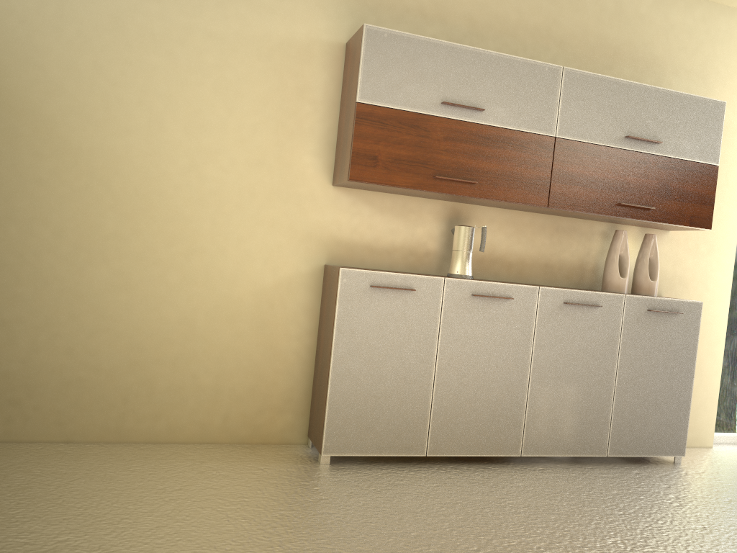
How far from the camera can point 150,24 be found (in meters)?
3.21

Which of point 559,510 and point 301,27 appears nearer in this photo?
point 559,510

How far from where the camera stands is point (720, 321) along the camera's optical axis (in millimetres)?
4403

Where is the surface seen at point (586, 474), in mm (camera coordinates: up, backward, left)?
(-1104, -3566, -1216)

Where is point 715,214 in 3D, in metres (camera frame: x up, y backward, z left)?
(0.42, -4.34, -2.36)

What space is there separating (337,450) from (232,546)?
104cm

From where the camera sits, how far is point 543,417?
11.9ft

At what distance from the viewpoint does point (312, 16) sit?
3.45 meters

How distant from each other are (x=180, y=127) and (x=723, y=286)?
12.1ft

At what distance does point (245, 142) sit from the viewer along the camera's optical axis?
133 inches

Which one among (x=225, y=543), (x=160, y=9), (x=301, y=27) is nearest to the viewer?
(x=225, y=543)

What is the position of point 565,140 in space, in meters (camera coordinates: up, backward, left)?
(0.76, -3.57, -1.10)

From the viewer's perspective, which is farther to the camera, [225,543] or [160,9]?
[160,9]

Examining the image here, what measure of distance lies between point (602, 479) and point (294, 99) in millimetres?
2667

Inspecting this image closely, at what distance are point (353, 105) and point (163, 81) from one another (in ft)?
3.18

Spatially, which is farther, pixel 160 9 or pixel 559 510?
pixel 160 9

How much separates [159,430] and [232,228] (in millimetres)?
1127

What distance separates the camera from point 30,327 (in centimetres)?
313

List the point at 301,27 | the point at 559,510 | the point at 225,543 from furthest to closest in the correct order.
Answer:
the point at 301,27 → the point at 559,510 → the point at 225,543

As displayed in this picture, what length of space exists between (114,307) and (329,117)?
4.96ft

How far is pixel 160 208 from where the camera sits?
10.8ft

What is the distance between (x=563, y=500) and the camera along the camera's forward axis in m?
3.11

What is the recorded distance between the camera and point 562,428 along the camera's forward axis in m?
3.67
